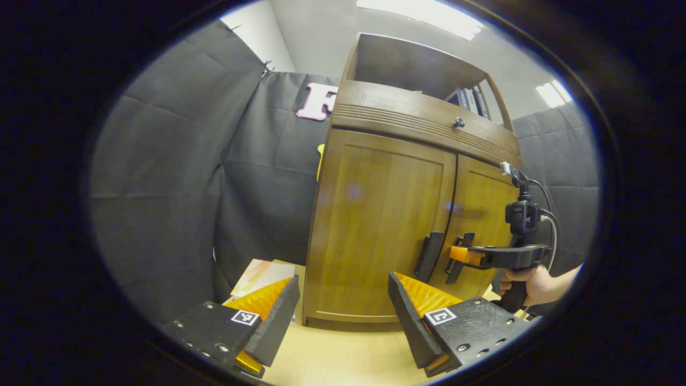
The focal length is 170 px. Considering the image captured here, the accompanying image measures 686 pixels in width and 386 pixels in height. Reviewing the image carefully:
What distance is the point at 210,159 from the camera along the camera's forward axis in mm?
534

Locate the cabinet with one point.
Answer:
(375, 225)

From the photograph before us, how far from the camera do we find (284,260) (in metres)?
0.614

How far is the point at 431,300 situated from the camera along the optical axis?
0.246 ft

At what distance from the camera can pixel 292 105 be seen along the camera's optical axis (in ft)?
2.063

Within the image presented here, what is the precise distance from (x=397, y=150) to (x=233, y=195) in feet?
2.183

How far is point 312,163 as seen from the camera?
0.591 metres

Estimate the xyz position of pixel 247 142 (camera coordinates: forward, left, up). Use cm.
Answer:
(59.3, 38.8, 24.5)

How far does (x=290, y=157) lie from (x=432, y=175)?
0.550m

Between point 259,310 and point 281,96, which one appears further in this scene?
point 281,96

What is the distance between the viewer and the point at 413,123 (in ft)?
0.451

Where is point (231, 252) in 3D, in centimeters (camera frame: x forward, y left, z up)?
(61.3, 49.8, -28.7)

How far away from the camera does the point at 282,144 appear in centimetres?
59.8

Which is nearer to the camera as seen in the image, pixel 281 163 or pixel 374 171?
pixel 374 171

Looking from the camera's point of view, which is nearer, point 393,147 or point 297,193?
point 393,147

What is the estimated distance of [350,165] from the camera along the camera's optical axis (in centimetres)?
13.8

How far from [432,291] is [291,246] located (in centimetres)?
60.1

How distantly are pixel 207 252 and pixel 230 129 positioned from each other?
2.048ft
